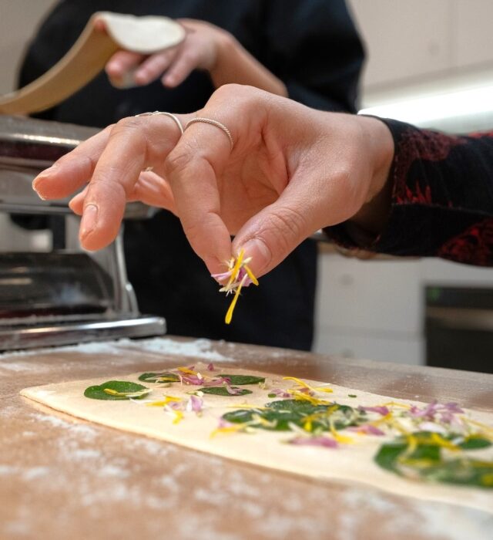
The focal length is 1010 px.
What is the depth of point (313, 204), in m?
0.444
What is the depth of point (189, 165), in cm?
44.1
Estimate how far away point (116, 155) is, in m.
0.447
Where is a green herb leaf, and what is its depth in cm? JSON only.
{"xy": [295, 415], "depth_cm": 38.5}
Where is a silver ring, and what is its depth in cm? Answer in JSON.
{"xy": [212, 123], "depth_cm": 45.1}
